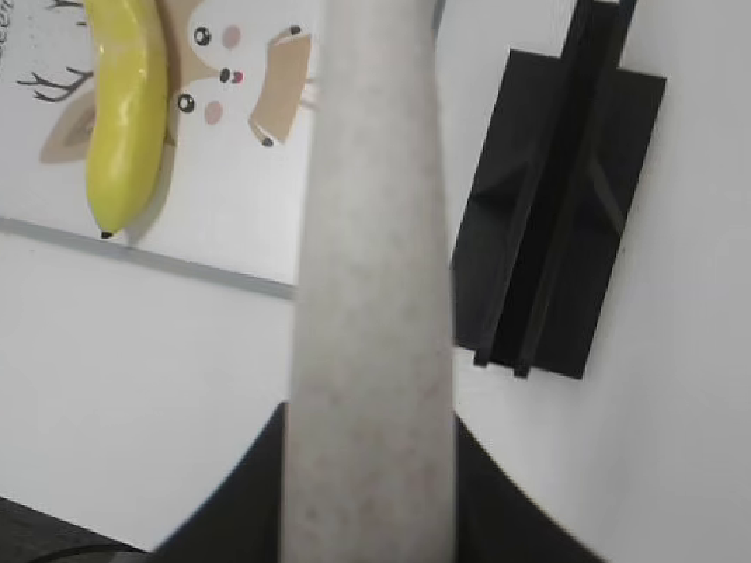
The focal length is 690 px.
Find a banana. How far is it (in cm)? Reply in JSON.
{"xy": [131, 42], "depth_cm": 36.7}
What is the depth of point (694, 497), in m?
0.336
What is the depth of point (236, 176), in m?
0.383
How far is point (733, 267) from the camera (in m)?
0.334
